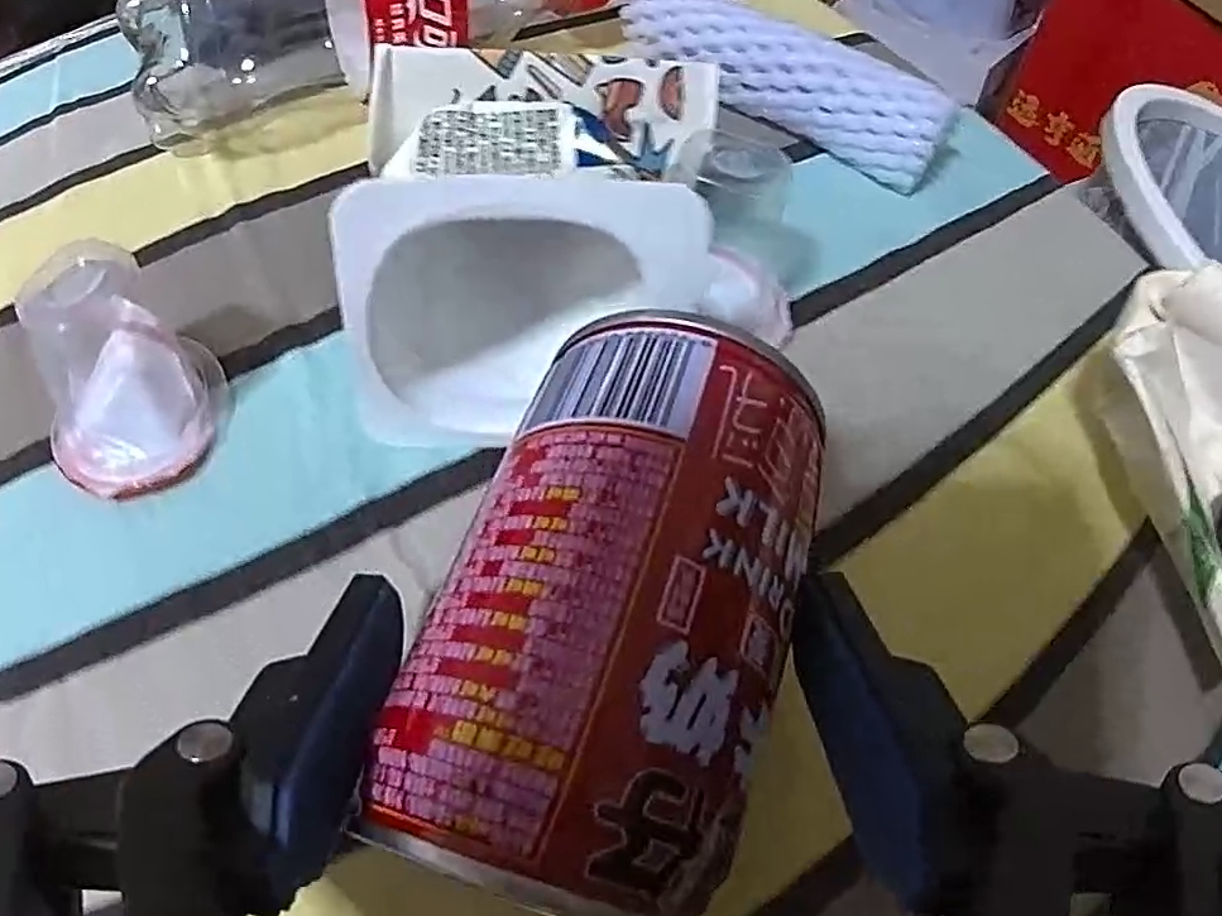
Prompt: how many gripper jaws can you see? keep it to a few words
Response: two jaws

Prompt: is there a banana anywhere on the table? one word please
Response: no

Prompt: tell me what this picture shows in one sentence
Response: a gripper with dark jaws is around a red drink can over a striped cloth cluttered with an empty white tub, clear plastic pieces, a white foam net and other packaging.

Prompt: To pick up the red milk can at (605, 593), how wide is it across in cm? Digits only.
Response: 4.6

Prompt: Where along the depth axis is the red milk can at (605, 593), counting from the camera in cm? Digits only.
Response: 8.9

